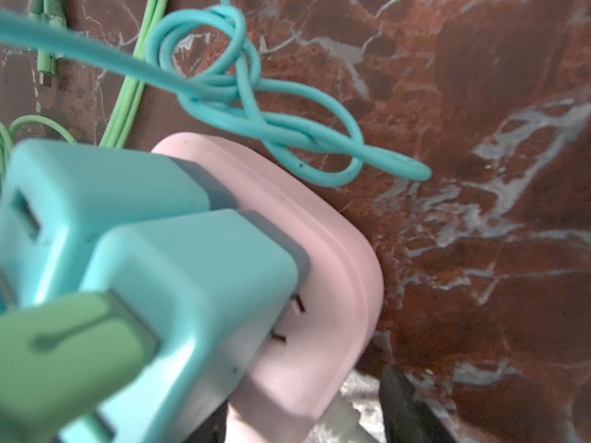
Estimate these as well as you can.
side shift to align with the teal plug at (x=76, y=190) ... left 3.9 centimetres
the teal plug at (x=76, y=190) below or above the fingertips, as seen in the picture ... above
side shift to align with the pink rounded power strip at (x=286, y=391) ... left 0.3 centimetres
